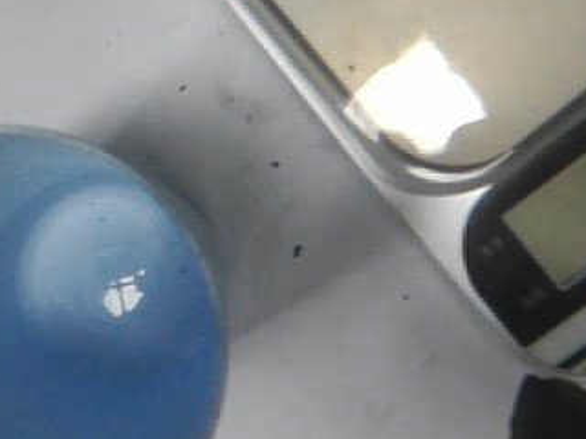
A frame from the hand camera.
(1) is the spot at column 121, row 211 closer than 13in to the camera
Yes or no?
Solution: Yes.
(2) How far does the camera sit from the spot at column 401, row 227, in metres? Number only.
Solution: 0.227
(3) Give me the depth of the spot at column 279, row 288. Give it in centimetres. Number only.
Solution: 22.9
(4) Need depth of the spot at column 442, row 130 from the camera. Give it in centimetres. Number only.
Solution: 19.0
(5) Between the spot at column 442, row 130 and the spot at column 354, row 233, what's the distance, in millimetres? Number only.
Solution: 46
